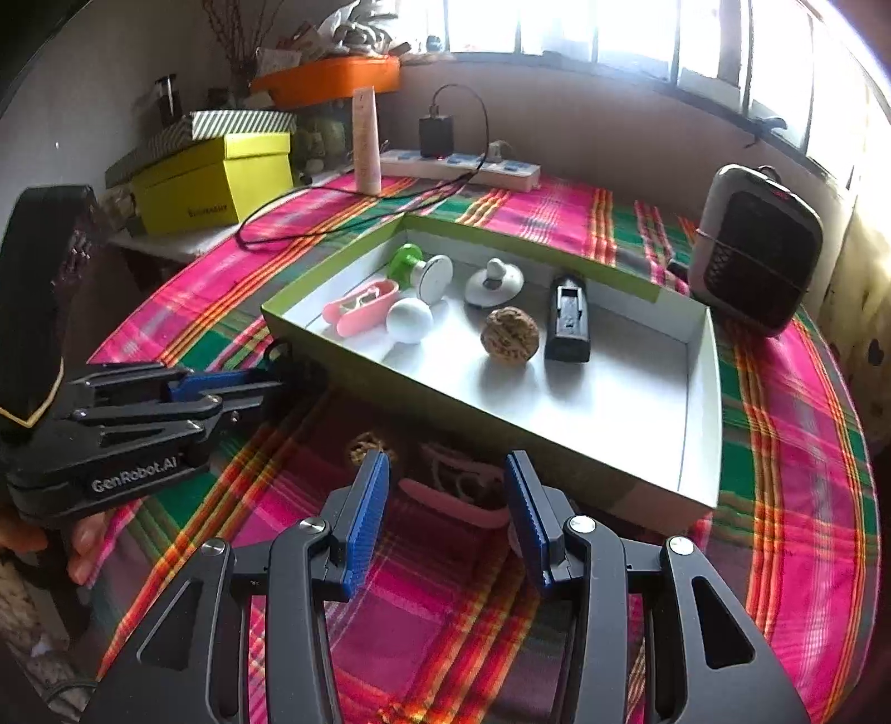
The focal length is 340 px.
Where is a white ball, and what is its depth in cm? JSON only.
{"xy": [410, 318], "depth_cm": 18.6}
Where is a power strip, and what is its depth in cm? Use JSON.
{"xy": [508, 174], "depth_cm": 38.2}
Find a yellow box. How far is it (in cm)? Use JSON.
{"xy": [215, 182], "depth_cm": 32.5}
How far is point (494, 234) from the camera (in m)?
0.228
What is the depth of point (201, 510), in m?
0.130
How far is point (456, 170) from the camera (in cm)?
40.8
